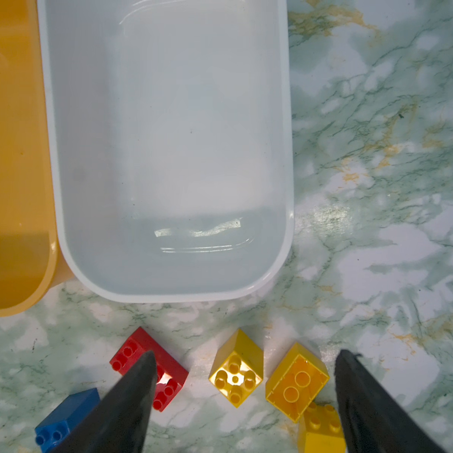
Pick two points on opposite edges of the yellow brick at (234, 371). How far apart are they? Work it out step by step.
Physical span ≈ 4.6 cm
Endpoints: (218, 389), (258, 347)
Span in the image = √((258 − 218)² + (389 − 347)²) = 58 px
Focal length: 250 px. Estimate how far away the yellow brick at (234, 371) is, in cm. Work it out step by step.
Distance = focal length × physical span ÷ span in the image = 250 × 4.6 ÷ 58 = 19.8 cm
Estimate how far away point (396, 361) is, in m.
0.226
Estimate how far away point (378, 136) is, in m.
0.217
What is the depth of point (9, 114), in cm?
23.9
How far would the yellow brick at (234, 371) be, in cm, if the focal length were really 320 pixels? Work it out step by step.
Distance = focal length × physical span ÷ span in the image = 320 × 4.6 ÷ 58 = 25.4 cm
